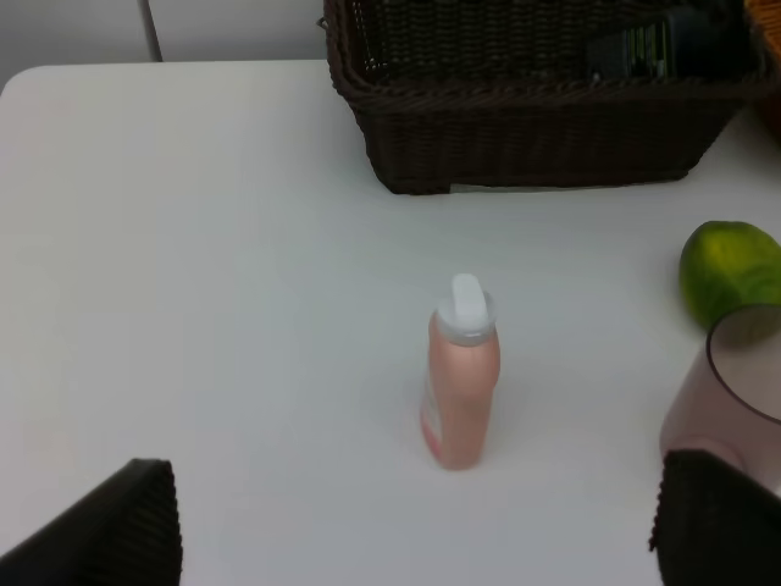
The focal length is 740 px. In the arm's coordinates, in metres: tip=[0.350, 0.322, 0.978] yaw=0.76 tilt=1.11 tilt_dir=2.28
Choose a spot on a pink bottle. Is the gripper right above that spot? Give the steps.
Pink bottle: pixel (464, 387)
Where the gripper would land: below the picture
Gap right in the picture ~ 0.045 m
Gap up in the picture ~ 0.132 m
Picture right, in the arm's axes = (cos(yaw), sin(yaw)) = (cos(0.76), sin(0.76)) = (0.725, 0.689)
Picture up, in the arm's axes = (-sin(yaw), cos(yaw)) = (-0.689, 0.725)
Move = gap right * picture right + gap up * picture up = 0.045 * (0.725, 0.689) + 0.132 * (-0.689, 0.725) = (-0.058, 0.127) m
New position = tip + move = (0.350, 0.322) + (-0.058, 0.127) = (0.292, 0.449) m
Distance to move = sqrt((-0.058)**2 + 0.127**2) = 0.140 m
Lined up (within 0.02 m)? 0.140 >= 0.02, so no
